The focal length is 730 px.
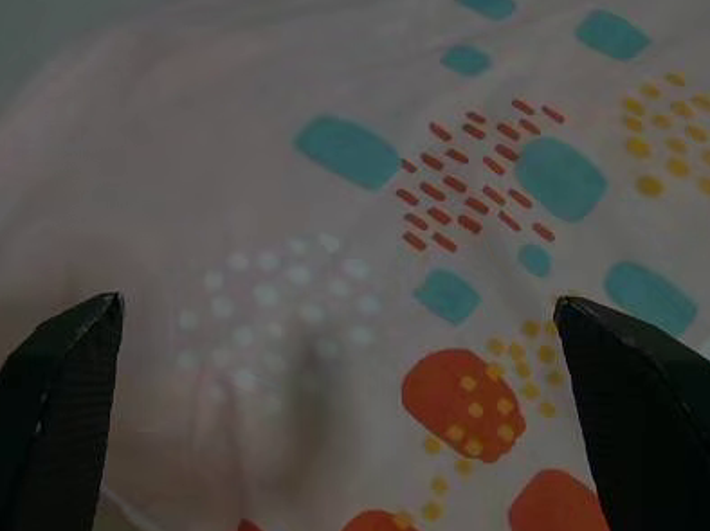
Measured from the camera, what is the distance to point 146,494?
25.1 centimetres

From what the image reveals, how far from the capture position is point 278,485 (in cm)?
23.1

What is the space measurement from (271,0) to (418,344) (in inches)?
6.74

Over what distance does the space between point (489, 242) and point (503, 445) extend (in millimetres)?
66

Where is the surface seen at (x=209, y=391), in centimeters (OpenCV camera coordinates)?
(-4.7, 4.1, 23.7)

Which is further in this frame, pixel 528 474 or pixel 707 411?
pixel 528 474

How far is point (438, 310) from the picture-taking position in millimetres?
243

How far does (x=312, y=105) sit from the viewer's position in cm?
27.7

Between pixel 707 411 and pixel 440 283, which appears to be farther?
pixel 440 283

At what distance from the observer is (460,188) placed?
0.260 meters

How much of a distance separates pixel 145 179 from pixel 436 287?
4.59 inches

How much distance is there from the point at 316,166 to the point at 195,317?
70mm

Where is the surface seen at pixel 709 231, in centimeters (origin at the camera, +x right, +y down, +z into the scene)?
(11.8, -1.2, 26.0)

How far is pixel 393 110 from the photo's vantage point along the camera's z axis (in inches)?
10.78

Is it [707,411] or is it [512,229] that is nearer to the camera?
[707,411]

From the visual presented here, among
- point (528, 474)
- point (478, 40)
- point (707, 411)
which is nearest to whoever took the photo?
point (707, 411)

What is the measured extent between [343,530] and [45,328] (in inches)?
6.06

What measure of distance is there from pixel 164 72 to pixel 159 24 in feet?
0.116

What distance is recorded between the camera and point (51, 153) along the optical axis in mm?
293

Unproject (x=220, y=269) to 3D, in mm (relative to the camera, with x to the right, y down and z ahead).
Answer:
(-46, 1, 248)

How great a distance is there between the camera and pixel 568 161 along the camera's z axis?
26.6 centimetres

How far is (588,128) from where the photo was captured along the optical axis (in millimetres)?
272

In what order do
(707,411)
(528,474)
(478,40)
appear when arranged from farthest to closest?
(478,40) > (528,474) > (707,411)
